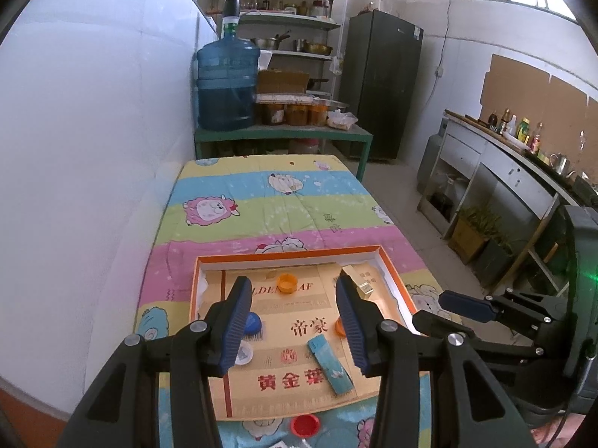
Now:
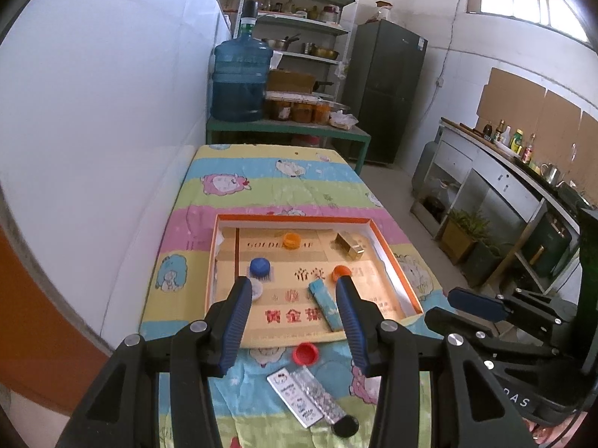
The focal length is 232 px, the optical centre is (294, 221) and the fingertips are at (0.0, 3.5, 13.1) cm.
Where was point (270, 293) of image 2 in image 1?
[262, 355]
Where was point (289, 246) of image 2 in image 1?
[284, 290]
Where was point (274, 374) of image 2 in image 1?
[270, 447]
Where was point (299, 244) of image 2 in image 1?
[295, 286]
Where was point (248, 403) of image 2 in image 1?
out of view
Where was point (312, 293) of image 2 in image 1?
[312, 352]
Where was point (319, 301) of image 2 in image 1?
[320, 362]
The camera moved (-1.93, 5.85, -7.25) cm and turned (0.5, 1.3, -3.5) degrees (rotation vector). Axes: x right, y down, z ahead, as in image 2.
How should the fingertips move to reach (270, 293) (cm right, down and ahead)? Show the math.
Same point in image 1: (262, 355)
Lens distortion: too large to triangulate
Estimated depth ≈ 31.2 cm
Right of the camera ≈ -3.5 cm
Down from the camera ≈ 10.1 cm
Offset = (right, down, depth) - fingertips = (-3.5, 10.1, 31.2) - (0.0, 3.5, 13.1) = (-3.5, 6.6, 18.1) cm
Between the fingers? no
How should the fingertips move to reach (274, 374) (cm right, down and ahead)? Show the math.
Same point in image 1: (270, 447)
Lens distortion: too large to triangulate
Estimated depth ≈ 21.9 cm
Right of the camera ≈ -2.3 cm
Down from the camera ≈ 17.3 cm
Offset = (right, down, depth) - fingertips = (-2.3, 17.3, 21.9) - (0.0, 3.5, 13.1) = (-2.3, 13.8, 8.8) cm
Between the fingers? no
